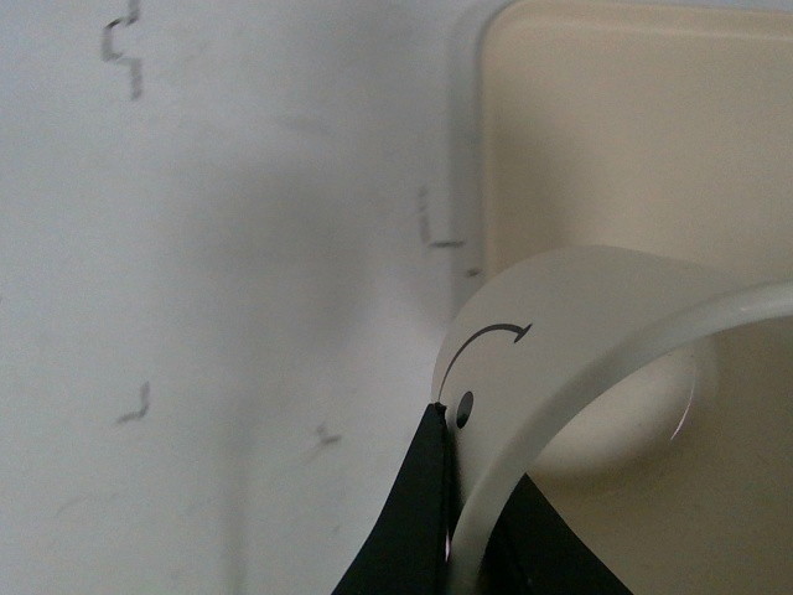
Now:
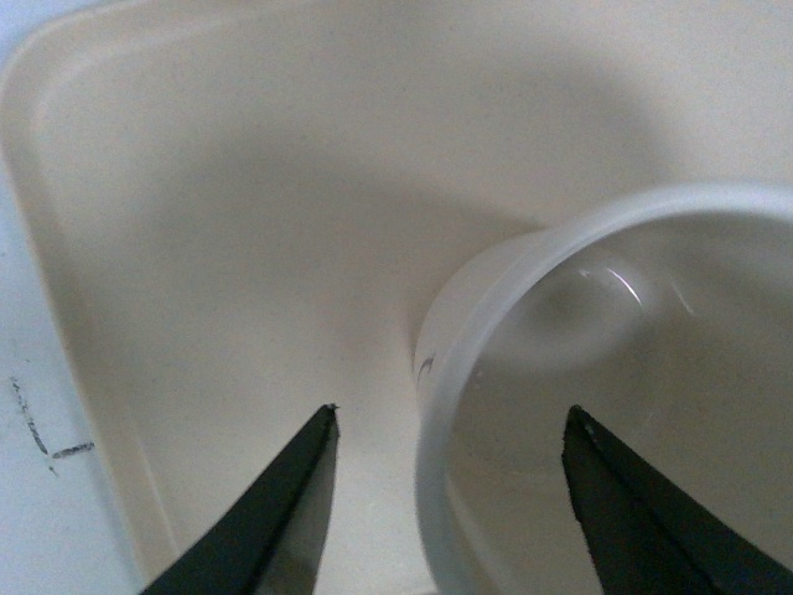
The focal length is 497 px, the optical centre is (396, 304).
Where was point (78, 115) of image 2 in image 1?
[529, 53]
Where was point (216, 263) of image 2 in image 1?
[585, 155]
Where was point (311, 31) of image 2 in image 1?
[664, 49]
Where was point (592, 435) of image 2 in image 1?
on the gripper
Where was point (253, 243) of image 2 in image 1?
[608, 150]
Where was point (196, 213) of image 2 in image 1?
[580, 124]
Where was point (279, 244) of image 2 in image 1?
[622, 155]
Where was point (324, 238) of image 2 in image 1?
[647, 160]
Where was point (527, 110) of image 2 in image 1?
[770, 125]
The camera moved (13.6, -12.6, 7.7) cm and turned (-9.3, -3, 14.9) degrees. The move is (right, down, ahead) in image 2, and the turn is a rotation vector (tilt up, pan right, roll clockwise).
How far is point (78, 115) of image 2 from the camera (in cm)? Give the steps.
In image 1: (529, 53)
Lens distortion: small
Without the rotation = (529, 53) rotated by (9.3, 3, -14.9) degrees = (484, -96)
Parallax in x = 484 − 78 = 406 px
Pixels from centre = 484 − 396 = 88 px
Depth = (focal length × move right − pixels from centre × move ahead) / parallax = (497 × 13.6 − 88 × 7.7) / 406 = (6759.2 − 677.6) / 406 = 6081.6 / 406 = 15.0 cm
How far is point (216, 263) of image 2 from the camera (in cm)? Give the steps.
In image 1: (585, 155)
Lens distortion: small
Without the rotation = (585, 155) rotated by (9.3, 3, -14.9) degrees = (570, 5)
Parallax in x = 570 − 216 = 354 px
Pixels from centre = 570 − 396 = 174 px
Depth = (focal length × move right − pixels from centre × move ahead) / parallax = (497 × 13.6 − 174 × 7.7) / 354 = (6759.2 − 1339.8) / 354 = 5419.4 / 354 = 15.3 cm
